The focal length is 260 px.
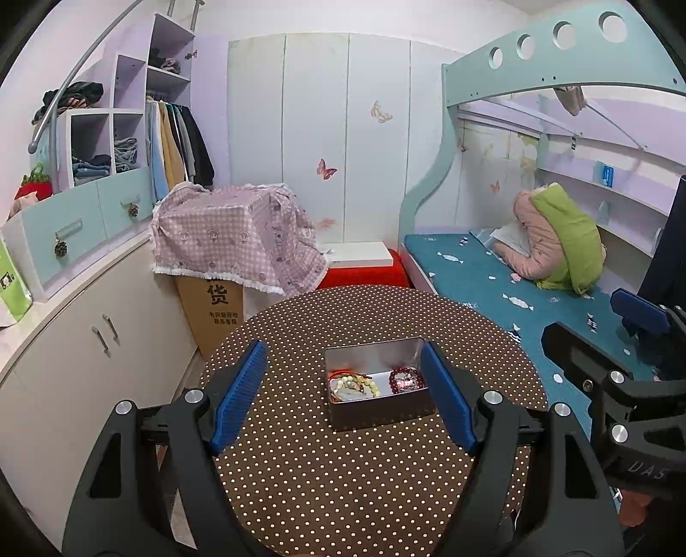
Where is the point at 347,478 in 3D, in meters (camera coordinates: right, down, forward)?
(0.004, 0.229, 0.232)

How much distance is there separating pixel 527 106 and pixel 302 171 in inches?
68.86

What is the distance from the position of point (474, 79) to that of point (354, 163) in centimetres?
90.5

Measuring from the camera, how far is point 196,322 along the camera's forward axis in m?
1.162

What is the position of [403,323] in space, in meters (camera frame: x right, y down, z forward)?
(0.115, 0.091, 0.495)

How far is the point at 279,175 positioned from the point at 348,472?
1.608m

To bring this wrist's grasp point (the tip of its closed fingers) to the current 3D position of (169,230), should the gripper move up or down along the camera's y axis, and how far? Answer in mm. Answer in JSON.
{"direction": "up", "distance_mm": 225}

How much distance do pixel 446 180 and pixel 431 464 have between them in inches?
67.34

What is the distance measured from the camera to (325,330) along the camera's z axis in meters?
0.480

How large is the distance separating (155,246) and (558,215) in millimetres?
1949

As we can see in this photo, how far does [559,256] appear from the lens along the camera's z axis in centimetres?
100.1

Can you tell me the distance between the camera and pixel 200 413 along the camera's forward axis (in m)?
0.070

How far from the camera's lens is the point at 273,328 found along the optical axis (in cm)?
48.4

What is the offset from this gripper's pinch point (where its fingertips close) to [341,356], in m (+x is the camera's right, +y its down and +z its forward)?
(-0.003, 0.076, 0.219)

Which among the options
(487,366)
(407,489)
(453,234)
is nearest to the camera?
(407,489)

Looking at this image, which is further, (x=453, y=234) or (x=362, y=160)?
(x=453, y=234)

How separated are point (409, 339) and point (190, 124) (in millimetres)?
1536

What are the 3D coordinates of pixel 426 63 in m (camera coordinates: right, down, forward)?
(0.539, -1.376, 1.226)

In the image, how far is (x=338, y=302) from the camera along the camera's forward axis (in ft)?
1.854

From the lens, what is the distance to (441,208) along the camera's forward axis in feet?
5.512

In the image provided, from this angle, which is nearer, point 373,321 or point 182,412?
point 182,412

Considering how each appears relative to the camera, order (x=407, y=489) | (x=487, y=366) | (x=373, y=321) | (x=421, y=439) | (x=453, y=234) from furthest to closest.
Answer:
(x=453, y=234) → (x=373, y=321) → (x=487, y=366) → (x=421, y=439) → (x=407, y=489)

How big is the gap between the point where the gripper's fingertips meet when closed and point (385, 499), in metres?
0.226

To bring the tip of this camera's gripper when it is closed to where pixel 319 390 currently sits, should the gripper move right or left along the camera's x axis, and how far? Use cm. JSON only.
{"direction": "left", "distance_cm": 3.5}

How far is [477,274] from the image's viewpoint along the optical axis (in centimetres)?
126.1

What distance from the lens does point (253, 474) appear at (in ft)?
0.753

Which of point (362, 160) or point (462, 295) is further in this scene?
point (362, 160)
